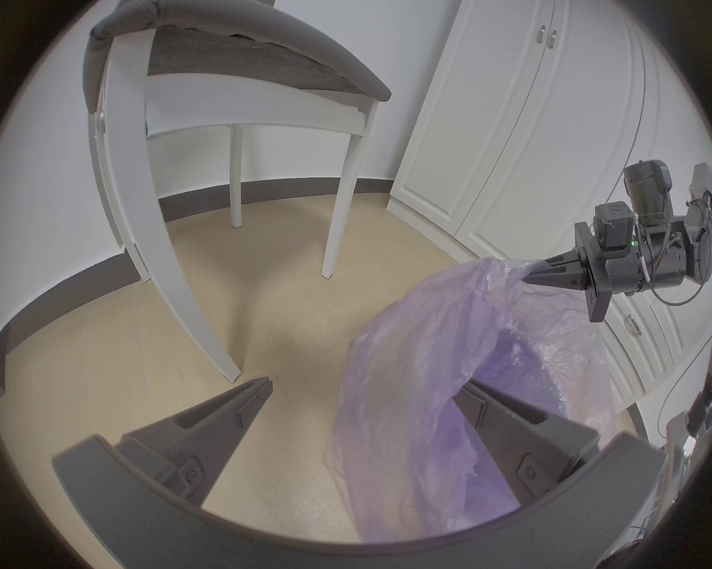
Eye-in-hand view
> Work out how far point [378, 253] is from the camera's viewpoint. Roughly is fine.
Point [378, 253] sits about 67 cm away.
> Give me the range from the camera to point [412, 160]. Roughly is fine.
77 cm or so.
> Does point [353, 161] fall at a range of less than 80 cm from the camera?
yes
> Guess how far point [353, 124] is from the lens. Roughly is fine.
Roughly 24 cm from the viewpoint.
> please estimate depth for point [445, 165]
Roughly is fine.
Point [445, 165] sits about 68 cm away.
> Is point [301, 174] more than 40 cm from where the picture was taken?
yes
